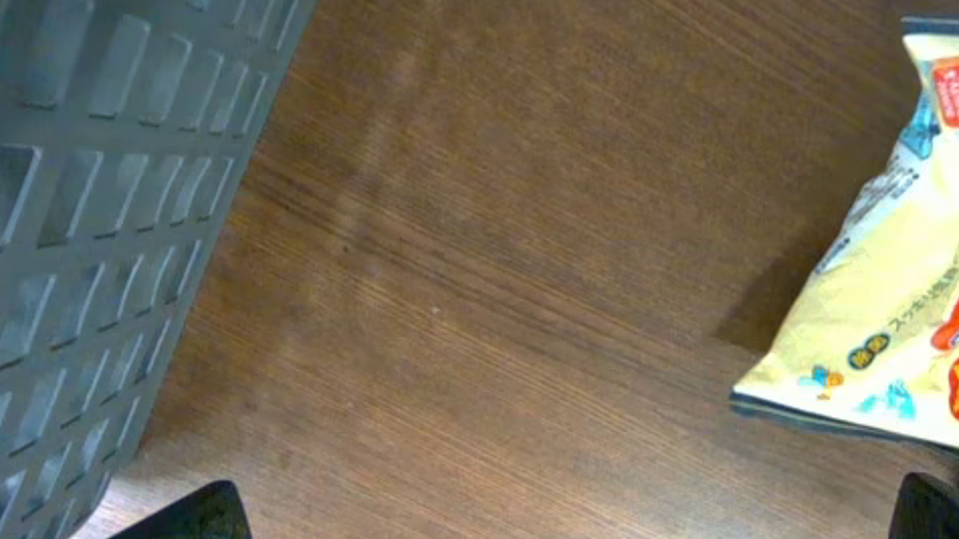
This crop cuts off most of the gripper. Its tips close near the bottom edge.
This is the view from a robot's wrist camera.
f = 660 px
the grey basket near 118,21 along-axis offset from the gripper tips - 9.9 cm
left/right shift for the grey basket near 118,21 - Left 11.0 cm
